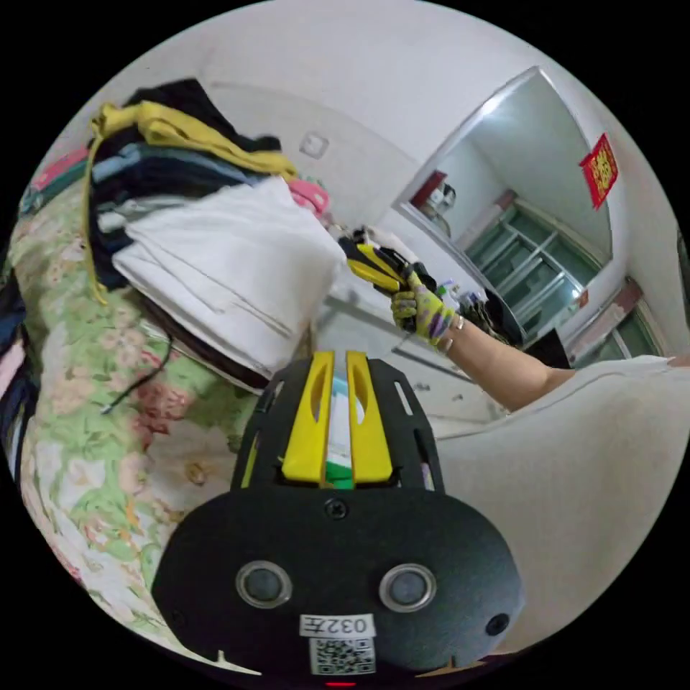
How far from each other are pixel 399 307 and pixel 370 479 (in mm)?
308

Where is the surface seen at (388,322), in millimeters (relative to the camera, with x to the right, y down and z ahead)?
(158, -115, 734)

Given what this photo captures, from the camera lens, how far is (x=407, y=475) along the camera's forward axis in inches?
2.38

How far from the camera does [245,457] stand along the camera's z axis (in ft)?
0.210

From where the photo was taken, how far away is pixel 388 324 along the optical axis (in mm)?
742

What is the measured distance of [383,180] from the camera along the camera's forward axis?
803 mm

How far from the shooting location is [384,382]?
9.8cm

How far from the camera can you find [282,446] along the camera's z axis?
0.069 m

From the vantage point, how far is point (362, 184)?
82.5 centimetres

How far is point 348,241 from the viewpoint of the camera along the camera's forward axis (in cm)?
82.6

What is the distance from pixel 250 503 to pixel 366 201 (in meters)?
1.211

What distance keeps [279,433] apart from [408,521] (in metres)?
0.055

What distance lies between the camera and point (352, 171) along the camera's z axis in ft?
2.517

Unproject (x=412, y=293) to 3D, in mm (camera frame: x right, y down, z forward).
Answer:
(113, -100, 321)

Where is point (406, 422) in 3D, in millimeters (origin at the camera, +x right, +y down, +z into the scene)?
(25, 28, 78)
